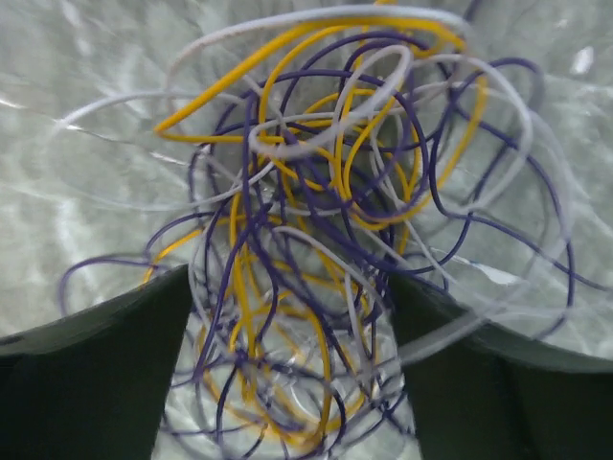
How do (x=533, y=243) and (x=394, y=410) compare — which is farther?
(x=394, y=410)

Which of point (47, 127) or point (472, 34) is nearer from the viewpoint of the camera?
point (472, 34)

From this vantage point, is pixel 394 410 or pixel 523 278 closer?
pixel 523 278

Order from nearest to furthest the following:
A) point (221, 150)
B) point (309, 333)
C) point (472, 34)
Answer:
point (472, 34)
point (221, 150)
point (309, 333)

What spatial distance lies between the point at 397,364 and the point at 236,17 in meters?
0.169

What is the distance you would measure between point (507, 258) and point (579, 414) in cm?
12.2

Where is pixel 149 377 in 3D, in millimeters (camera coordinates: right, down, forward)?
(-46, 43, 111)

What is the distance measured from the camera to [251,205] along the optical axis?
0.155 m

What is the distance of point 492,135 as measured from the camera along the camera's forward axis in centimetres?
14.2

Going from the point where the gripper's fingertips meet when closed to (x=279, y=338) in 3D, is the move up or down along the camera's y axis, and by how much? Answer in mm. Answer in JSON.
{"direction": "down", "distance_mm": 36}

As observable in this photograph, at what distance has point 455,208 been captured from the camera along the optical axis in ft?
0.508

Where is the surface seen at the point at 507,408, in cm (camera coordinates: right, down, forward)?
(3.5, 3.1, 6.4)

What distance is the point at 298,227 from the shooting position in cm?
15.9

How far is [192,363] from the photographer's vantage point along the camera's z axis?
200 mm

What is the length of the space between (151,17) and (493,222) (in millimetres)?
155

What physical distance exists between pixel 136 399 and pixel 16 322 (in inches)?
5.62

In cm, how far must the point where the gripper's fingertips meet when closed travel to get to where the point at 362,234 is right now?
3.5

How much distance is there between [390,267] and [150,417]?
0.342 feet

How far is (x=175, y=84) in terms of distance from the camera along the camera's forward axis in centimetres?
14.3

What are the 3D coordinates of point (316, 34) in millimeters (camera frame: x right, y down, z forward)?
(4, -70, 132)

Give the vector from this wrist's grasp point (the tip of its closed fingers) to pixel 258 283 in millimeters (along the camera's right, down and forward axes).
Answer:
(-16, 6, 23)

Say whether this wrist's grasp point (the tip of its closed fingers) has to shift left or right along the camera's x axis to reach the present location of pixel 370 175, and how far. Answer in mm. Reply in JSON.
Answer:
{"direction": "right", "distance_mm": 32}

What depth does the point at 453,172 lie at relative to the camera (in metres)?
0.149

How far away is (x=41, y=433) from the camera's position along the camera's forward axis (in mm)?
68

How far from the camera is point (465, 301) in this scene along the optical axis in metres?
0.173

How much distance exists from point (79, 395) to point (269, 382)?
0.135m

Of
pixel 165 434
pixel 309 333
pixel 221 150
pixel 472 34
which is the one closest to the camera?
pixel 472 34
